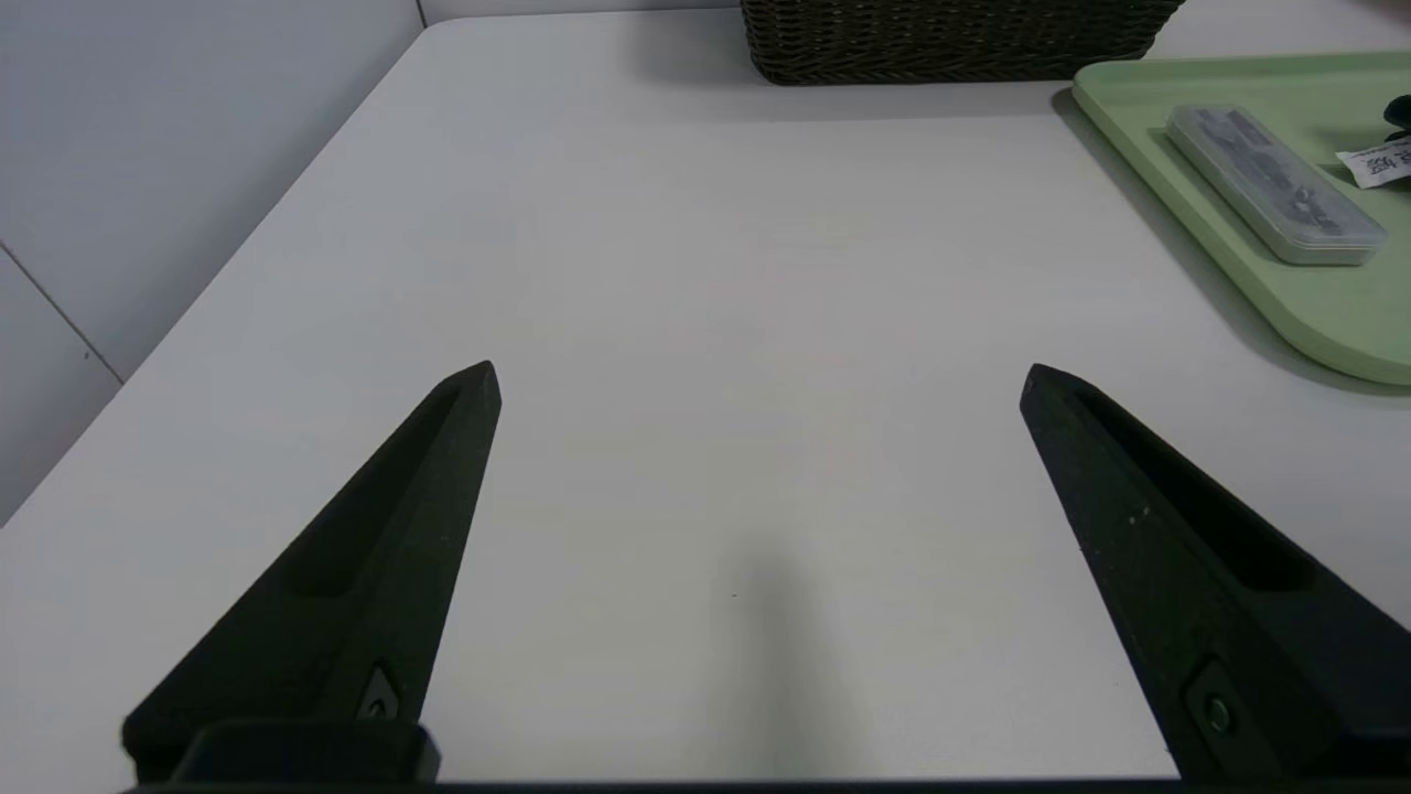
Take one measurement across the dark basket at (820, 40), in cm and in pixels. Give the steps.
True size: about 23.6 cm
Opposite edges: (749, 42), (1152, 42)
Apparent size = 1152 - 749 = 403 px
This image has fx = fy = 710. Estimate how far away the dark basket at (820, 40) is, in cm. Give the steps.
Distance from the camera = focal length * true size / apparent size = 710 * 23.6 / 403 = 41.6 cm
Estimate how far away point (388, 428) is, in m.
0.25
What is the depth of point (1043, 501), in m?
0.21
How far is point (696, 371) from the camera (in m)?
0.26
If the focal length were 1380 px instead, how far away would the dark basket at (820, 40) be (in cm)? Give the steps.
Distance from the camera = focal length * true size / apparent size = 1380 * 23.6 / 403 = 80.8 cm
